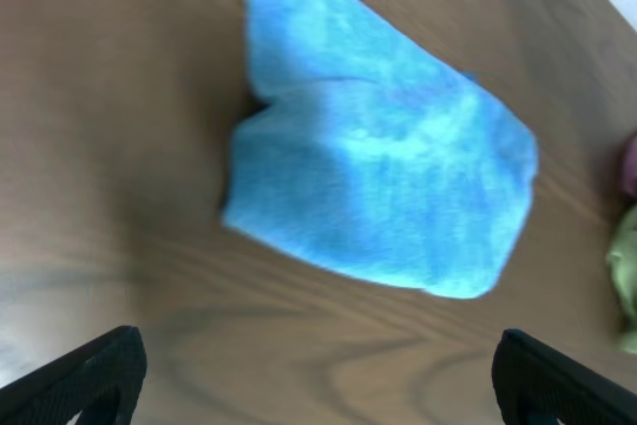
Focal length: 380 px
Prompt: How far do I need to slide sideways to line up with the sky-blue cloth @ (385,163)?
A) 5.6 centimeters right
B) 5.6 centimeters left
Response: A

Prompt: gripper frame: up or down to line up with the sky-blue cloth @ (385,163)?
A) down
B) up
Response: A

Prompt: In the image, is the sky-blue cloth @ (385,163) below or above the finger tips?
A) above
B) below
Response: A

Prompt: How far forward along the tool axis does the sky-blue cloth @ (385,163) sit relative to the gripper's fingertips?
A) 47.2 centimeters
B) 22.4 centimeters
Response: B

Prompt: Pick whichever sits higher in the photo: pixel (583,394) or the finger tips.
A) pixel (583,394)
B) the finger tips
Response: B

